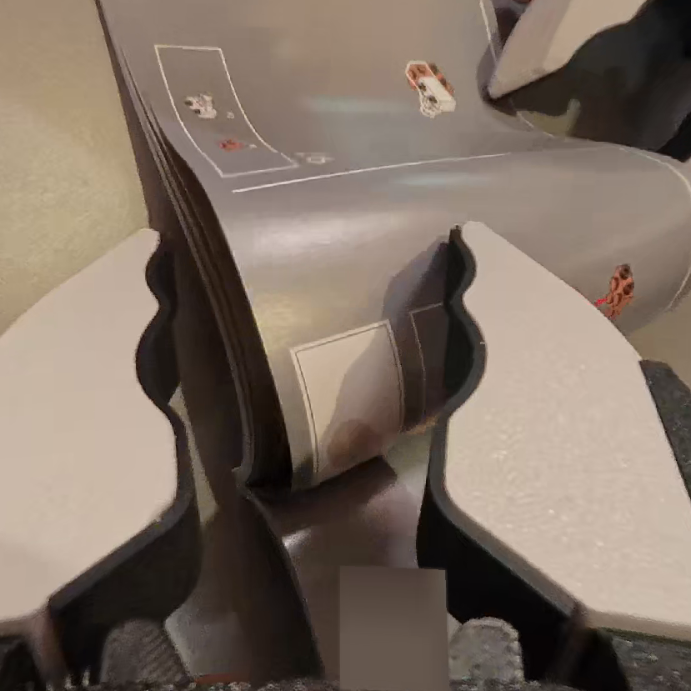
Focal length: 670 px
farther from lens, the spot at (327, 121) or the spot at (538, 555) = the spot at (327, 121)
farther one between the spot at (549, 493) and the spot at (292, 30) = the spot at (292, 30)
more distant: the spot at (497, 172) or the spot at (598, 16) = the spot at (598, 16)
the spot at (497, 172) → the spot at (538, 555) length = 4.3 inches
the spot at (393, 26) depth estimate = 7.9 inches
